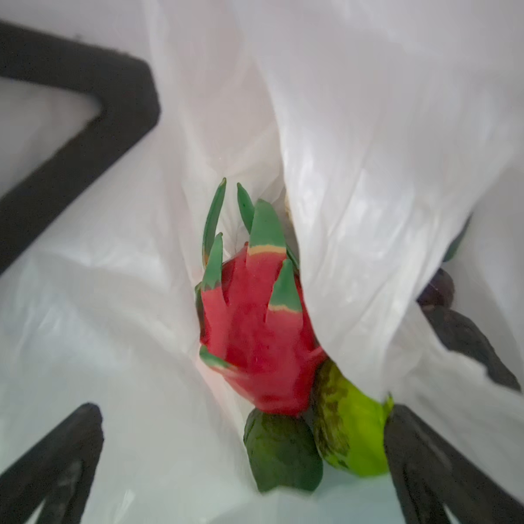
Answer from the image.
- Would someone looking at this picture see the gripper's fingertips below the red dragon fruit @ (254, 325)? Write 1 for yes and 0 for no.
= 1
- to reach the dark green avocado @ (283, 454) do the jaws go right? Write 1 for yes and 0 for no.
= 1
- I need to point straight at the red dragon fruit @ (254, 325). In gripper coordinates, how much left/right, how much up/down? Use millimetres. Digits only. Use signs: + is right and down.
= (6, 38)
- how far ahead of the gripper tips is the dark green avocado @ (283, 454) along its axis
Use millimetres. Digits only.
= 67
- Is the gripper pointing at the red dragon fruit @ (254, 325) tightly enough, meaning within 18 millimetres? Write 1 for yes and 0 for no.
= 0
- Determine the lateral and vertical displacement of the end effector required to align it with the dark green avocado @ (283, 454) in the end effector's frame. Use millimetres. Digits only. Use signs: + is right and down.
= (27, 123)
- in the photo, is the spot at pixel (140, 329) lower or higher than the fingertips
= higher
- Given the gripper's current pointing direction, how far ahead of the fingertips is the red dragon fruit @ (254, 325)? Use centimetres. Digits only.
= 9.4
